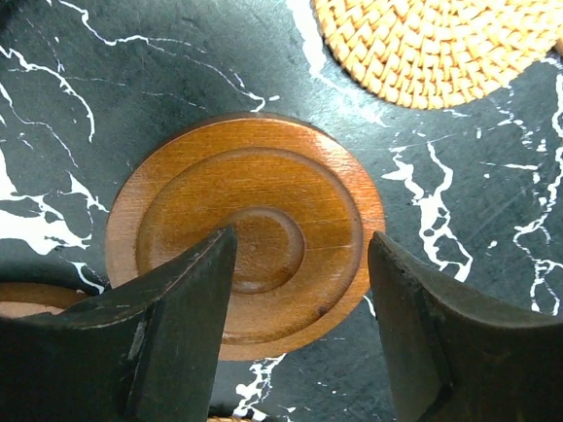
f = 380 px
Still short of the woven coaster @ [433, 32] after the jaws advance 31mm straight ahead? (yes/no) yes
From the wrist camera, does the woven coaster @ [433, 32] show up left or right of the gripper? right
